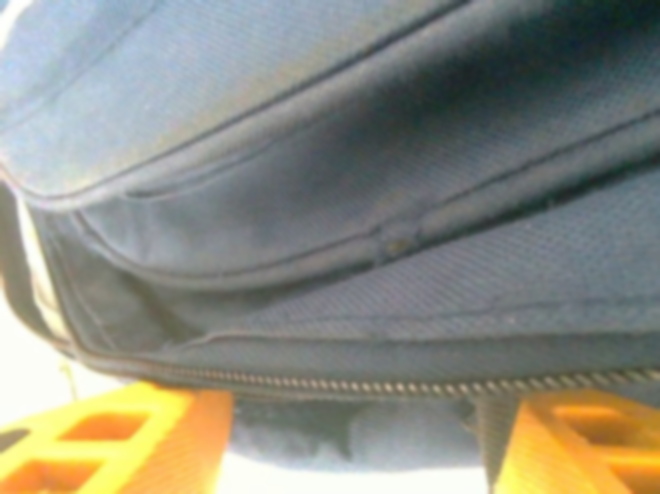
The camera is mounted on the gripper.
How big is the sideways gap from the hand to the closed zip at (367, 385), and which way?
Right 0.2 centimeters
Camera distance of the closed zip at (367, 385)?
7.0 centimeters
